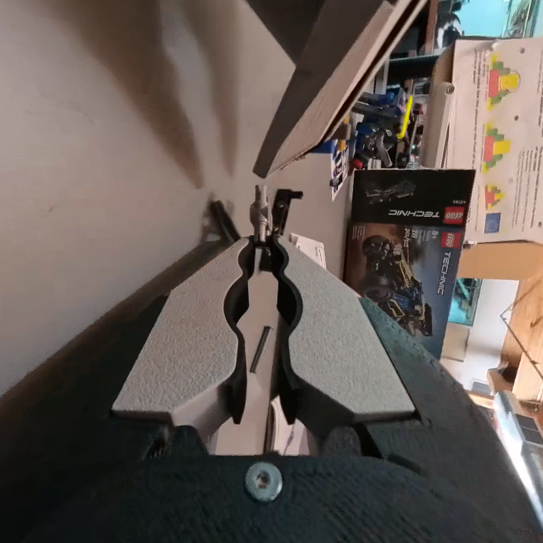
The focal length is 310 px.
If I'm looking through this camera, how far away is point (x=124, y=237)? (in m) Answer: roughly 0.09 m
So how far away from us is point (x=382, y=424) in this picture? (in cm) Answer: roughly 6 cm
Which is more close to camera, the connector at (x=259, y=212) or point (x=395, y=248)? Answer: the connector at (x=259, y=212)
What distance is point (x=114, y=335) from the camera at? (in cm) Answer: roughly 10 cm
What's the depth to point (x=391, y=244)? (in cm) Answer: roughly 42 cm
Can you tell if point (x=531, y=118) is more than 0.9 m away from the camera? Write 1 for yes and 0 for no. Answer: 0
